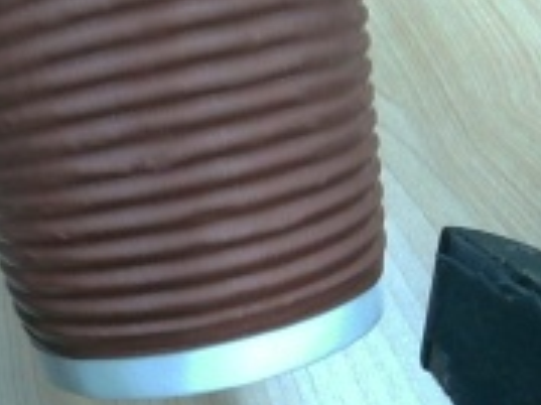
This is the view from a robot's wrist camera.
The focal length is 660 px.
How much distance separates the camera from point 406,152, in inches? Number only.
9.3
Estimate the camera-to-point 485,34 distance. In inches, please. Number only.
10.7
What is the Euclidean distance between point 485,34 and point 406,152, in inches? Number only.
2.6
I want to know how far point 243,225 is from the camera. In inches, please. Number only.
3.4
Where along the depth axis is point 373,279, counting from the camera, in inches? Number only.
4.1
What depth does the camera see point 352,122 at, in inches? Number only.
3.8
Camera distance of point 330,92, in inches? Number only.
3.6
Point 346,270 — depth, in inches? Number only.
3.8
